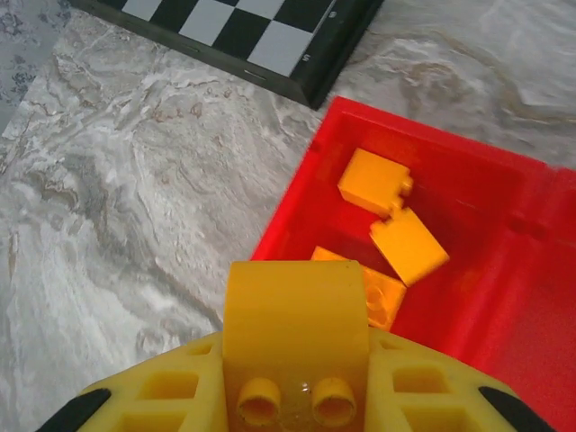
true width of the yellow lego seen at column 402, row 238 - 31 millimeters
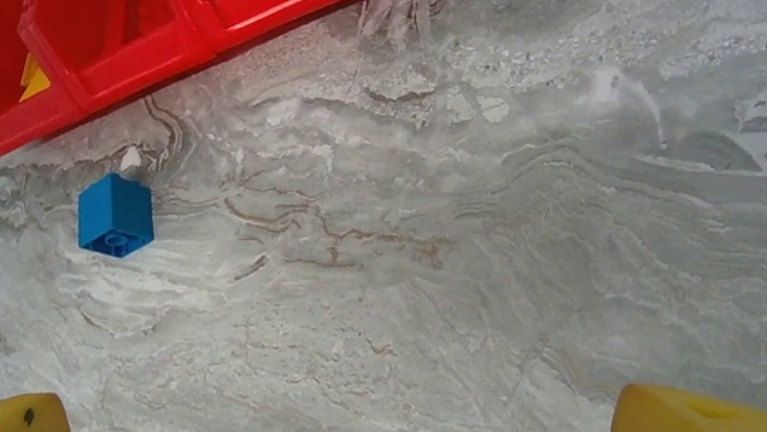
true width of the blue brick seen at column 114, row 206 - 44 millimeters
